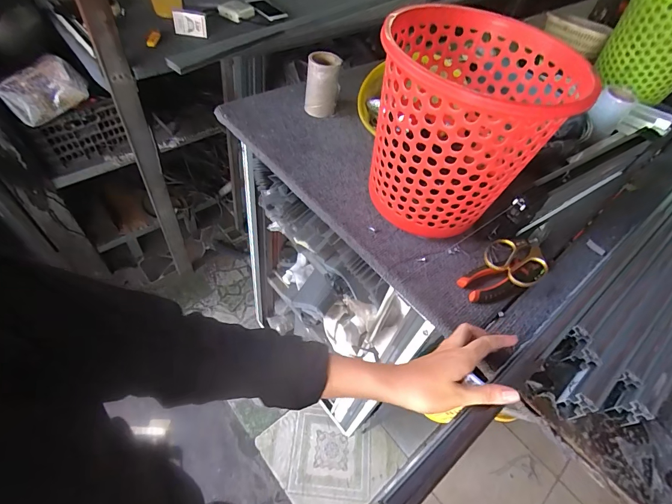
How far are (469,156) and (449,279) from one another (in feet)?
0.610

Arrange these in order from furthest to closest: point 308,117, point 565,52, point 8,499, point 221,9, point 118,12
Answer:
point 221,9
point 118,12
point 308,117
point 565,52
point 8,499

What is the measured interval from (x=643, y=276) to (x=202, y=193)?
1.535 metres

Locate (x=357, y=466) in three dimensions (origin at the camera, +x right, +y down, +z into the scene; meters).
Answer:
(0.078, 0.766, 1.280)

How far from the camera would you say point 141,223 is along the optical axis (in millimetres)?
1433

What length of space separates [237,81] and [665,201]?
1205 mm

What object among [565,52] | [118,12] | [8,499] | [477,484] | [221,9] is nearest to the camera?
[8,499]

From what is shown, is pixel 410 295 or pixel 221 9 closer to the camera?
pixel 410 295

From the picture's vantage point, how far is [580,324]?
0.446 metres

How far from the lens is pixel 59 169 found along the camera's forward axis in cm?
105.9

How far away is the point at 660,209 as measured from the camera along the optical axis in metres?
0.616

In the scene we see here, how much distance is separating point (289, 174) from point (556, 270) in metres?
0.454

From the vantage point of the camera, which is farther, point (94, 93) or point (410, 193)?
point (94, 93)

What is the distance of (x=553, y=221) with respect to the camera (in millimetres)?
632

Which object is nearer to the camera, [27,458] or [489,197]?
[27,458]

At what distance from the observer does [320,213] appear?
1.878ft

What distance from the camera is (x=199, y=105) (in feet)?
4.136

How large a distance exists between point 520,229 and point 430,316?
232 millimetres

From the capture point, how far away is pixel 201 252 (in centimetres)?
164.7

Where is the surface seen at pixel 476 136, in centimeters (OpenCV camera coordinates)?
(15.0, -12.3, 38.3)

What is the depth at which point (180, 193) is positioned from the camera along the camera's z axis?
1548 millimetres

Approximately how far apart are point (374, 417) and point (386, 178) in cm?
90.7

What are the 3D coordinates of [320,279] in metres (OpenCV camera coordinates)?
(-0.042, 0.076, 0.989)
